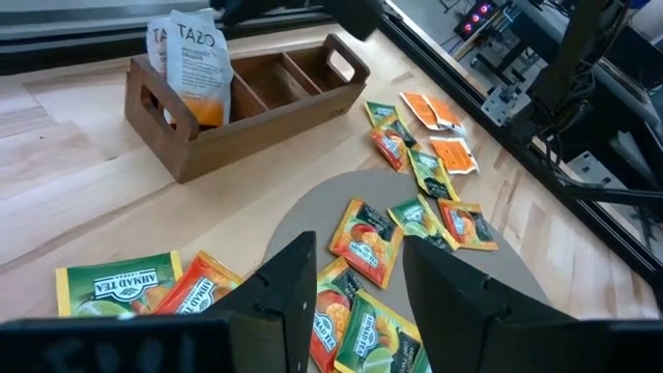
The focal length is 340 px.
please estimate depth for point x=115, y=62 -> 30.0 centimeters
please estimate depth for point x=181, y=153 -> 24.5 centimeters
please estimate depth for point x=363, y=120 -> 44.3 centimeters
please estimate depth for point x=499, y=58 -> 340.9 centimeters
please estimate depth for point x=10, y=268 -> 18.6 centimeters
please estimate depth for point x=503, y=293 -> 6.8 centimeters
